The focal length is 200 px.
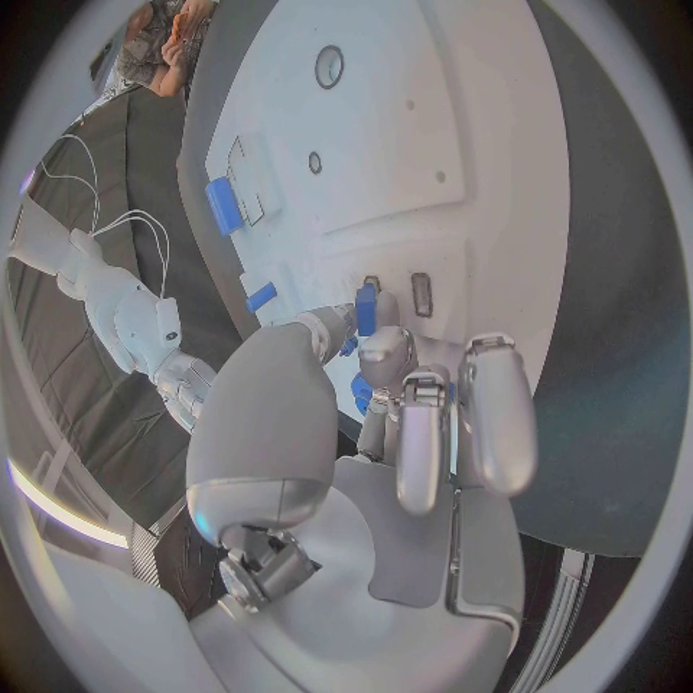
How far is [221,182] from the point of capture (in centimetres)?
18.3

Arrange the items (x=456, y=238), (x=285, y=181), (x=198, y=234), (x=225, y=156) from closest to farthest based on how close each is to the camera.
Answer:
(x=456, y=238), (x=285, y=181), (x=225, y=156), (x=198, y=234)

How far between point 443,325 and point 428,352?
3.3 centimetres

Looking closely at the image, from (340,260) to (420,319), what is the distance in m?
0.070

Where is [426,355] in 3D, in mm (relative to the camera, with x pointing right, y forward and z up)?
(59, 145, -4)

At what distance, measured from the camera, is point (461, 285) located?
3.69 inches

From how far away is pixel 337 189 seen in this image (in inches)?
4.37

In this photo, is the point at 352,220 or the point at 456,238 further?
the point at 352,220

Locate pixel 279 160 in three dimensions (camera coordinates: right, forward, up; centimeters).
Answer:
(-5.9, 13.1, 12.7)

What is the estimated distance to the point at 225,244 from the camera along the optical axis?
32.3cm

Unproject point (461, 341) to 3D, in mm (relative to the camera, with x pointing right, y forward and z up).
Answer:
(69, 110, 4)

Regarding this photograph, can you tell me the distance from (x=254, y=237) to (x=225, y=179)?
0.075 metres

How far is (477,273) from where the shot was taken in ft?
0.293

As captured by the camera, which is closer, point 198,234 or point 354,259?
point 354,259

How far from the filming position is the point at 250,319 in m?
0.445

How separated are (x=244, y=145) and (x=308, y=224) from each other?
88 millimetres

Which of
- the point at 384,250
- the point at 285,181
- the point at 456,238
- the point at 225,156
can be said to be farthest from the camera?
the point at 225,156

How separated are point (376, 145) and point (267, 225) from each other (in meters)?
0.155

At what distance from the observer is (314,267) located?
0.587 ft

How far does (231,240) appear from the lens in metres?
0.294

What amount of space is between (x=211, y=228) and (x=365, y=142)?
0.424 meters

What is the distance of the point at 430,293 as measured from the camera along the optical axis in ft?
0.354

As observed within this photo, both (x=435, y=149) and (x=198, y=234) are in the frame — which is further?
(x=198, y=234)
